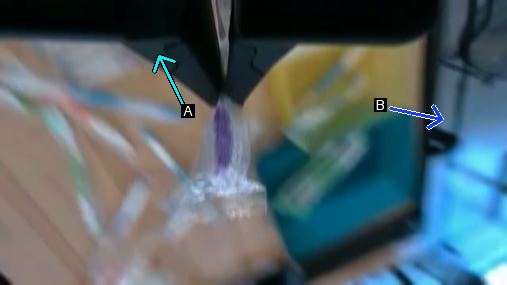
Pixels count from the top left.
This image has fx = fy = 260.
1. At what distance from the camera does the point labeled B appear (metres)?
I'd estimate 1.712m.
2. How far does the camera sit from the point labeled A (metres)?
It's 0.064m away.
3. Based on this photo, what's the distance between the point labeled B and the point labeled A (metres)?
Close to 2.103m.
